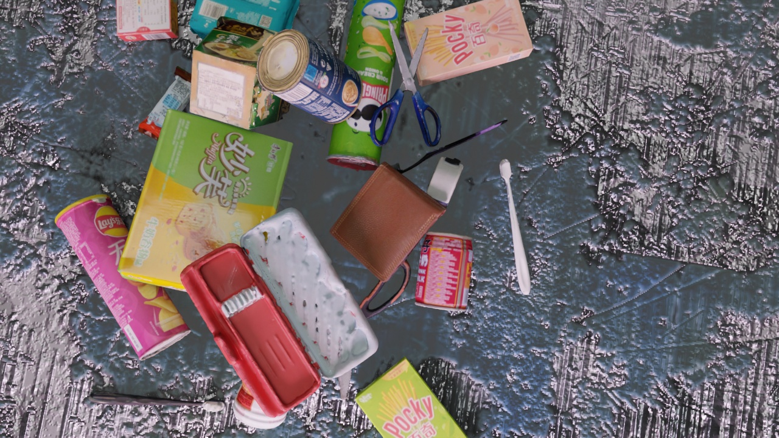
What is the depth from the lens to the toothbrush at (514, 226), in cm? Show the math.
Edges: (504, 159), (526, 295)
Actual size across the view ~ 18.1 cm
Apparent size = sqrt((526 - 504)**2 + (295 - 159)**2) = 138 px
Focal length ~ 560 px
Distance = focal length * actual size / apparent size = 560 * 18.1 / 138 = 73.4 cm
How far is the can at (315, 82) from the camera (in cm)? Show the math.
Edges: (262, 47), (357, 106)
Actual size across the view ~ 13.0 cm
Apparent size = sqrt((357 - 262)**2 + (106 - 47)**2) = 112 px
Distance = focal length * actual size / apparent size = 560 * 13.0 / 112 = 65.0 cm
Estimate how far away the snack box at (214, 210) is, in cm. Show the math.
Edges: (233, 126), (181, 291)
Actual size across the view ~ 21.4 cm
Apparent size = sqrt((233 - 181)**2 + (291 - 126)**2) = 173 px
Distance = focal length * actual size / apparent size = 560 * 21.4 / 173 = 69.3 cm
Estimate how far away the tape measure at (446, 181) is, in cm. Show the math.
Edges: (455, 158), (437, 201)
Actual size across the view ~ 6.0 cm
Apparent size = sqrt((455 - 437)**2 + (201 - 158)**2) = 47 px
Distance = focal length * actual size / apparent size = 560 * 6.0 / 47 = 71.5 cm
